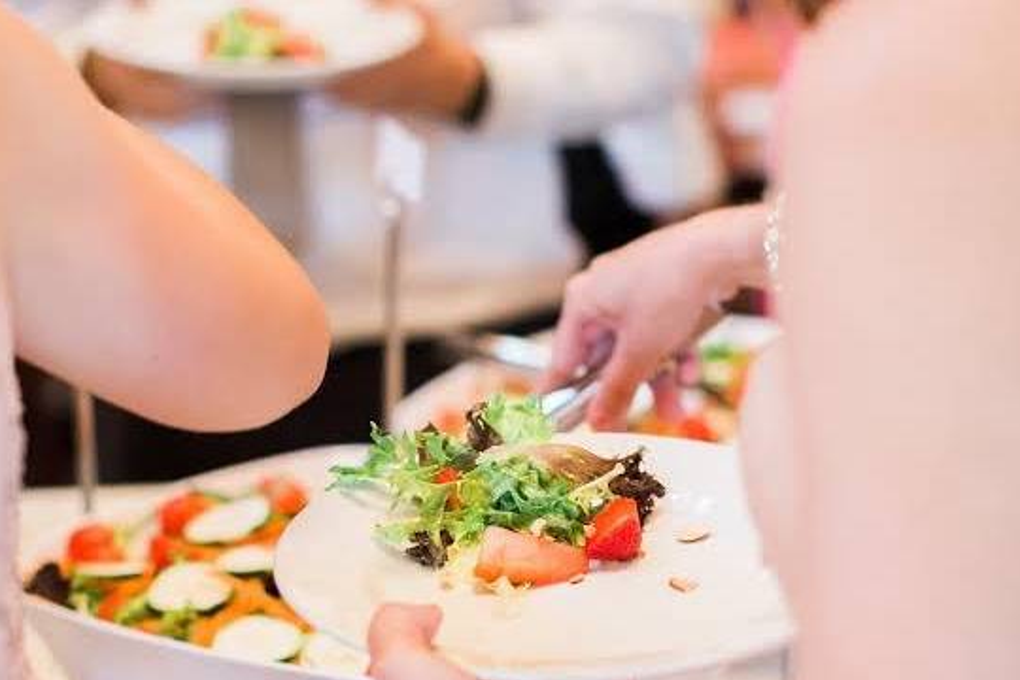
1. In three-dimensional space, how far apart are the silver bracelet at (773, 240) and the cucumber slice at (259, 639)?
Roughly 1.6 ft in a straight line.
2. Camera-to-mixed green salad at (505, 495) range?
Its depth is about 4.9 ft.
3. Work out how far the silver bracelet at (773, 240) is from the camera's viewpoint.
The silver bracelet at (773, 240) sits about 4.6 ft away.
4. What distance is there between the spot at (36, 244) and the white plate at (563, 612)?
My estimate is 1.2 ft.
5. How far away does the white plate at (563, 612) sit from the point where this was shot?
The camera is 4.8 ft from the white plate at (563, 612).
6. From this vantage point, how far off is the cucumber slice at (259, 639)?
The camera is 5.8 ft from the cucumber slice at (259, 639).
